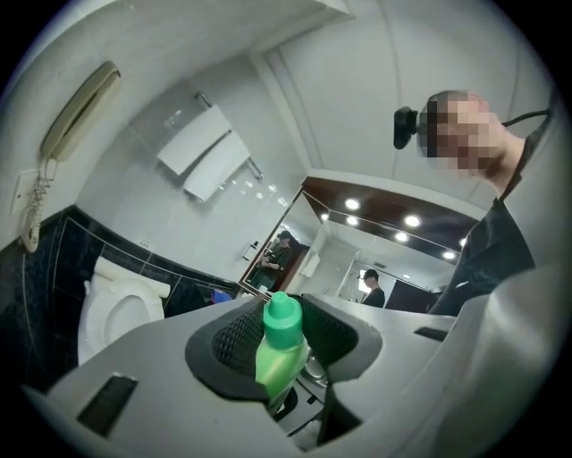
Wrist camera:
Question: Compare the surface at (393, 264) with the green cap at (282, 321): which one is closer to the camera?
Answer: The green cap at (282, 321).

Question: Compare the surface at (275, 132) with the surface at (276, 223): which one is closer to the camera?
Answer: The surface at (275, 132).

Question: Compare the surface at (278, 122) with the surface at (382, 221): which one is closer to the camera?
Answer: The surface at (278, 122).

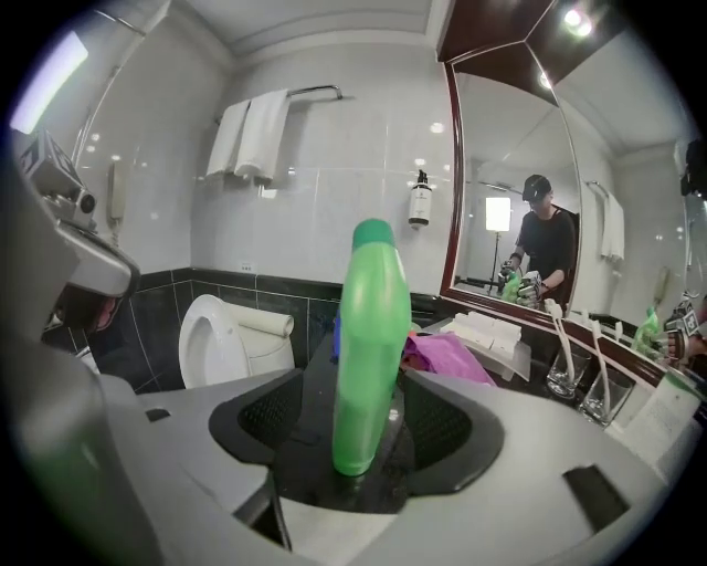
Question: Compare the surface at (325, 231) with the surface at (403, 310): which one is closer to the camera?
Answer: The surface at (403, 310).

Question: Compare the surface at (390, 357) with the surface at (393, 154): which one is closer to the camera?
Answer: The surface at (390, 357).

